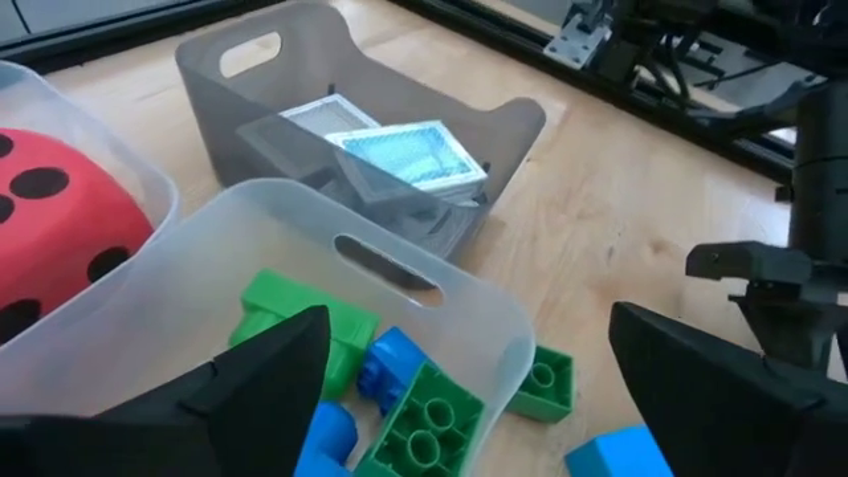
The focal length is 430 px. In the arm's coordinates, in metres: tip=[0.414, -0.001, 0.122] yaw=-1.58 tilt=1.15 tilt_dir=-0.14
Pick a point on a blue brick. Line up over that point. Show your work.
Blue brick: at (395, 357)
Going straight down, the gripper lands at: (399, 430)
Gap right in the picture ≈ -0.001 m
Gap up in the picture ≈ 0.036 m
Picture right, in the arm's axes = (cos(yaw), sin(yaw)) = (cos(-1.58), sin(-1.58)) = (-0.009, -1.000)
Picture up, in the arm's axes = (-sin(yaw), cos(yaw)) = (1.000, -0.009)
Move = gap right × picture right + gap up × picture up = -0.001 × (-0.009, -1.000) + 0.036 × (1.000, -0.009) = (0.036, 0.001) m
New position = tip + move = (0.414, -0.001) + (0.036, 0.001) = (0.450, 0.000) m
Length of the move = √(0.036² + 0.001²) = 0.036 m
Lined up before moving (within 0.02 m)? 0.036 ≥ 0.02, so no
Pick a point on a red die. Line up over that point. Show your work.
Red die: at (74, 224)
Going straight down, the gripper lands at: (399, 430)
Gap right in the picture ≈ -0.128 m
Gap up in the picture ≈ 0.048 m
Picture right, in the arm's axes = (cos(yaw), sin(yaw)) = (cos(-1.58), sin(-1.58)) = (-0.009, -1.000)
Picture up, in the arm's axes = (-sin(yaw), cos(yaw)) = (1.000, -0.009)
Move = gap right × picture right + gap up × picture up = -0.128 × (-0.009, -1.000) + 0.048 × (1.000, -0.009) = (0.049, 0.128) m
New position = tip + move = (0.414, -0.001) + (0.049, 0.128) = (0.463, 0.127) m
Length of the move = √(0.049² + 0.128²) = 0.137 m
Lined up before moving (within 0.02 m)? 0.137 ≥ 0.02, so no
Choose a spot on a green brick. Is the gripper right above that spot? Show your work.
Green brick: at (543, 399)
Going straight down, the gripper lands at: (399, 430)
Gap right in the picture ≈ 0.081 m
Gap up in the picture ≈ 0.034 m
Picture right, in the arm's axes = (cos(yaw), sin(yaw)) = (cos(-1.58), sin(-1.58)) = (-0.009, -1.000)
Picture up, in the arm's axes = (-sin(yaw), cos(yaw)) = (1.000, -0.009)
Move = gap right × picture right + gap up × picture up = 0.081 × (-0.009, -1.000) + 0.034 × (1.000, -0.009) = (0.033, -0.081) m
New position = tip + move = (0.414, -0.001) + (0.033, -0.081) = (0.447, -0.082) m
Length of the move = √(0.033² + (-0.081)²) = 0.087 m
Lined up (within 0.02 m)? 0.087 ≥ 0.02, so no
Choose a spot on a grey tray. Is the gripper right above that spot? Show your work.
Grey tray: at (319, 66)
Going straight down, the gripper lands at: (399, 430)
Gap right in the picture ≈ -0.079 m
Gap up in the picture ≈ 0.274 m
Picture right, in the arm's axes = (cos(yaw), sin(yaw)) = (cos(-1.58), sin(-1.58)) = (-0.009, -1.000)
Picture up, in the arm's axes = (-sin(yaw), cos(yaw)) = (1.000, -0.009)
Move = gap right × picture right + gap up × picture up = -0.079 × (-0.009, -1.000) + 0.274 × (1.000, -0.009) = (0.275, 0.077) m
New position = tip + move = (0.414, -0.001) + (0.275, 0.077) = (0.689, 0.076) m
Length of the move = √(0.275² + 0.077²) = 0.286 m
Lined up (within 0.02 m)? 0.286 ≥ 0.02, so no
